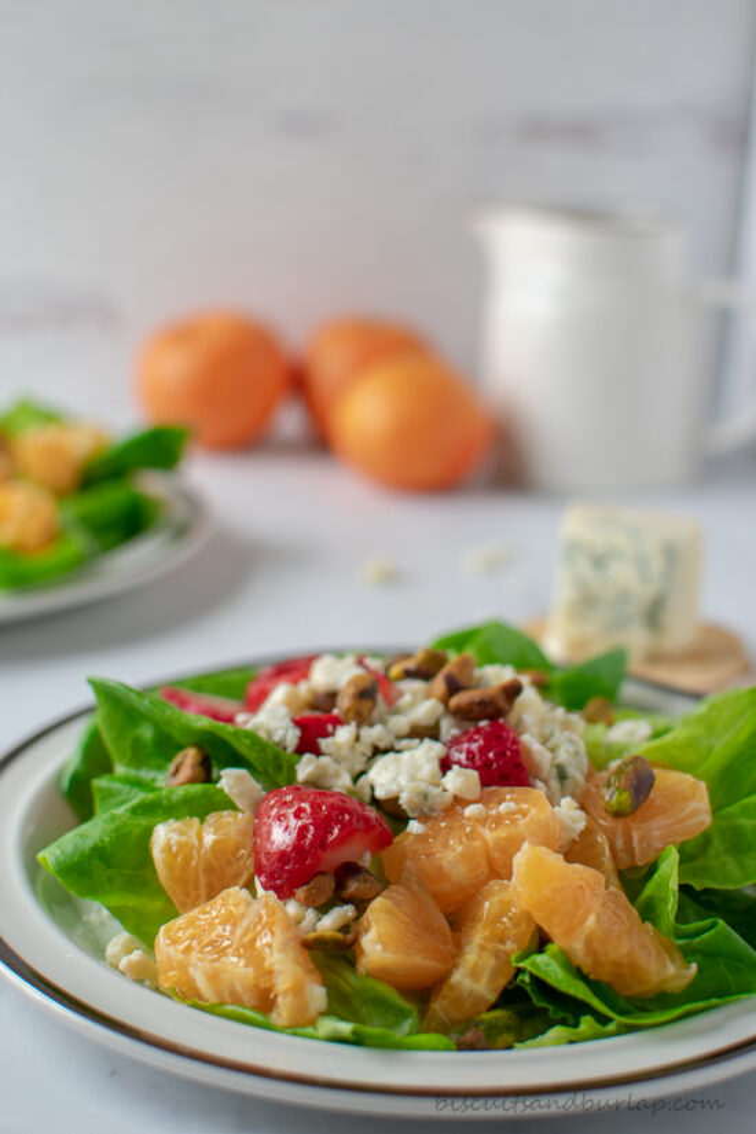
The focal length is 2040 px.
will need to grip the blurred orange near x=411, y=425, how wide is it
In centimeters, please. 6.7 centimeters.
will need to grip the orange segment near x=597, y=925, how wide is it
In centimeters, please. 2.0 centimeters.
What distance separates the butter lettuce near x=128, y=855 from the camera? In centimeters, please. 53.0 centimeters.
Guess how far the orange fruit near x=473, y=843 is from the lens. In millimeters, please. 510 millimeters.
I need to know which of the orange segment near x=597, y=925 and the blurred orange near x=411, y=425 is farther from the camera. The blurred orange.
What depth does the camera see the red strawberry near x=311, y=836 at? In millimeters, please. 498 millimeters.
